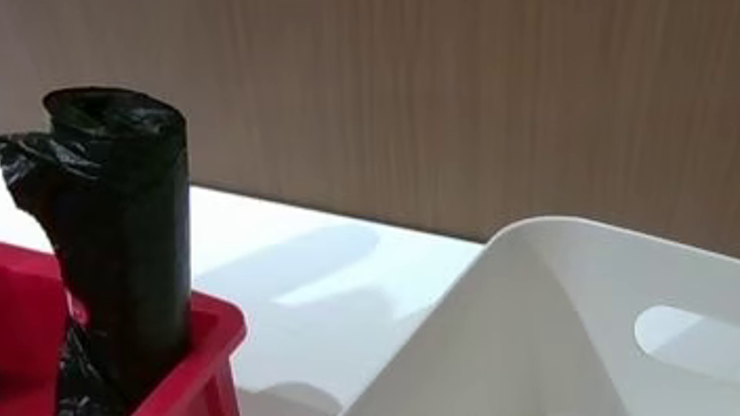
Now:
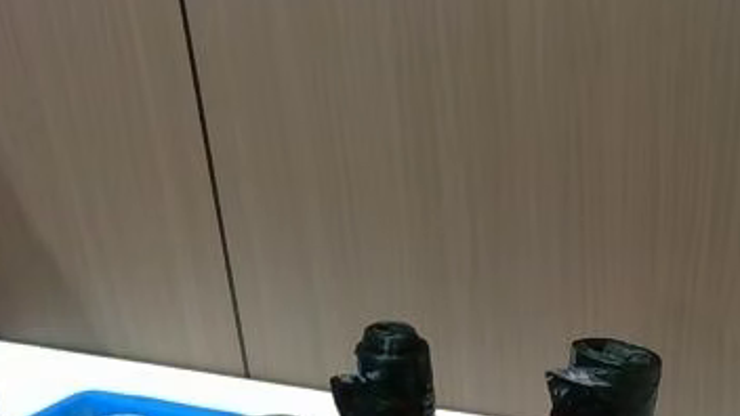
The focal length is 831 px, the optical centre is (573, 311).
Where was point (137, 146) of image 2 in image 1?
out of view
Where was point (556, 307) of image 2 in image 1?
[197, 28]
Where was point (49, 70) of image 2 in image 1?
out of view
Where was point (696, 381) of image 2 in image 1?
[386, 139]
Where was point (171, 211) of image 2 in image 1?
out of view
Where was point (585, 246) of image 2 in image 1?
out of view
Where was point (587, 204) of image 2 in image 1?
out of view
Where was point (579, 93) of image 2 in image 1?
out of view
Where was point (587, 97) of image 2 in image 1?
out of view
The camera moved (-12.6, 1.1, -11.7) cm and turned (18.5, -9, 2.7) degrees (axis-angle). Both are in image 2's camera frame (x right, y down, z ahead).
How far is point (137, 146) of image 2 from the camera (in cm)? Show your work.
Match in image 1: out of view, so can't triangulate
Depth by eye ≈ 69.9 cm
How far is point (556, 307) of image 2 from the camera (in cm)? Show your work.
Match in image 1: (197, 28)
Lens distortion: small
With the camera's turn undone = (197, 28) rotated by (-18.5, 9, -2.7) degrees = (354, 327)
Disparity in x = 354 - 556 = -202 px
Pixels from centre = 354 - 573 = -219 px
Depth = (focal length × move right - pixels from centre × move ahead) / disparity = (831 × (-12.6) - (-219) × (-11.7)) / (-202) = (-10470.6 - 2562.3) / (-202) = -13032.9 / (-202) = 64.5 cm
